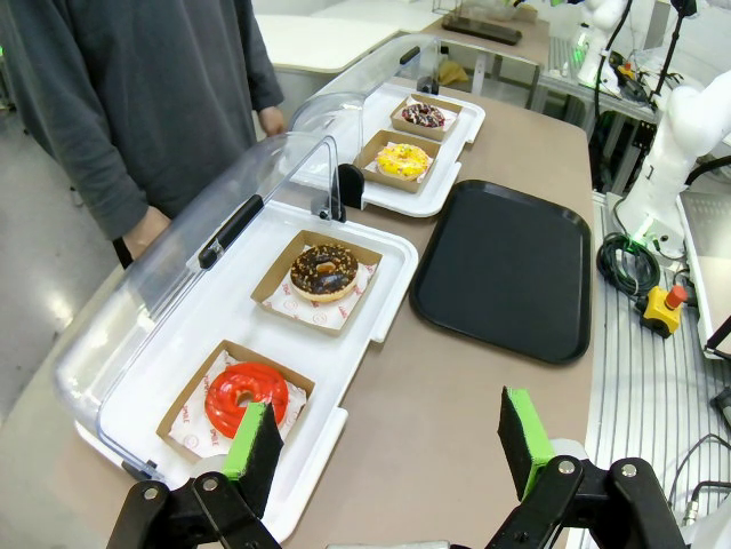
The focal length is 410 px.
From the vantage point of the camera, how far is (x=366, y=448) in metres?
0.430

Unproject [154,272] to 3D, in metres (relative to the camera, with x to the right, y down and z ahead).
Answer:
(-0.193, -0.007, 0.347)

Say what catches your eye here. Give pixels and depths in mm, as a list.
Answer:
- black tray (505, 267): 614 mm
- yellow donut (402, 158): 740 mm

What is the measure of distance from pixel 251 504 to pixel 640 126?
203.8 centimetres

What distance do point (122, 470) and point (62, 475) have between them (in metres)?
0.098

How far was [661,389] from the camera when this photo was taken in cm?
61.2

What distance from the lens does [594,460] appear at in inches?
21.09

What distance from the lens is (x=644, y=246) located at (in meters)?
0.829

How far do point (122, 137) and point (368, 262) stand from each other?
1.391 ft

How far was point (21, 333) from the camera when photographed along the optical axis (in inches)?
56.11

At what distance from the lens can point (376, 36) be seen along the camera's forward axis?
4.352ft

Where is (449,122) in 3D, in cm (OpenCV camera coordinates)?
(18.9, -35.3, 87.1)

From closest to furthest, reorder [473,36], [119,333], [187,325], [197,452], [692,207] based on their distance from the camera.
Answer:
[119,333] < [197,452] < [187,325] < [692,207] < [473,36]

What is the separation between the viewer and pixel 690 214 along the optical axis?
834 mm

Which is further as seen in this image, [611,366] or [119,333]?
[611,366]

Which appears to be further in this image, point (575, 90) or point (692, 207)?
point (575, 90)

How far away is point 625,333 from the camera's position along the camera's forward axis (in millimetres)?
700

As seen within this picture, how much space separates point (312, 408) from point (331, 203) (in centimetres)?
29.8
